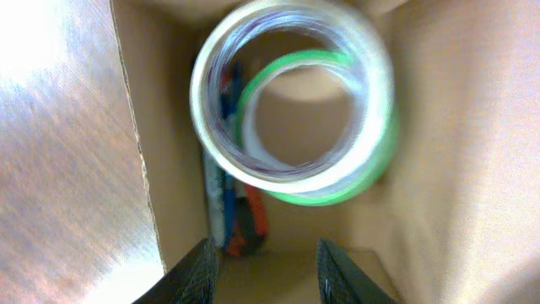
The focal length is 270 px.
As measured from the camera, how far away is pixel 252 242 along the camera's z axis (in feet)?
0.747

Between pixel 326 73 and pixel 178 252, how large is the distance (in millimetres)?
150

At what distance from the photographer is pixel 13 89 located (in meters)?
0.209

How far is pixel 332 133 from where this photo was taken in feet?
0.682

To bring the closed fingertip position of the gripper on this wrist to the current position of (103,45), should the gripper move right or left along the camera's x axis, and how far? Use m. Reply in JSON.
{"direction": "left", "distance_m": 0.119}

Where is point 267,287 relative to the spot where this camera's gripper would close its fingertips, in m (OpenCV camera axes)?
(0.000, 0.068, 0.111)

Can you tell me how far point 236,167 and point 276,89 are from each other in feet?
0.277

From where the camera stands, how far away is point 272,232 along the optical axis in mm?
232

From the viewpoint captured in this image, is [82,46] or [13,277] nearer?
[82,46]

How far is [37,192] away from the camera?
0.234 m

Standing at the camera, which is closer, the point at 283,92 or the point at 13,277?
the point at 283,92

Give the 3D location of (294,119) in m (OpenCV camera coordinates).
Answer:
(0.021, -0.024, 0.206)

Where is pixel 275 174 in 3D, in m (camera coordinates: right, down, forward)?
(0.004, 0.012, 0.145)

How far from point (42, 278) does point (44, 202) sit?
83mm

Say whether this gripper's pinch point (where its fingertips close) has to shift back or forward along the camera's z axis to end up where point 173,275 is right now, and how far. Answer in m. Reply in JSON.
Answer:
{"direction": "back", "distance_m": 0.028}

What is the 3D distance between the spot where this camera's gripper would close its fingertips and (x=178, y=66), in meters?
0.121

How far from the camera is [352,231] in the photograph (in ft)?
0.755

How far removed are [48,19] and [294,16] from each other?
0.602ft

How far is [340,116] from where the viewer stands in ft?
0.670

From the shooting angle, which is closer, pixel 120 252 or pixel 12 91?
pixel 12 91

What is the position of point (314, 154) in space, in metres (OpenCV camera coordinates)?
(0.036, 0.003, 0.213)

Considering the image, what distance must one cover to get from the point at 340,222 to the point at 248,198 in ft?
0.261

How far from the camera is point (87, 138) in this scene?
8.56 inches

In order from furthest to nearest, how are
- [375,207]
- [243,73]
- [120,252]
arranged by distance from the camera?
[120,252]
[375,207]
[243,73]

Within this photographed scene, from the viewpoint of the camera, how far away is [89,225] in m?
0.241

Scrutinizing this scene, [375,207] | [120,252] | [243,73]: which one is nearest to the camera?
[243,73]

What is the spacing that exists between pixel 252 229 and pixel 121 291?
150 millimetres
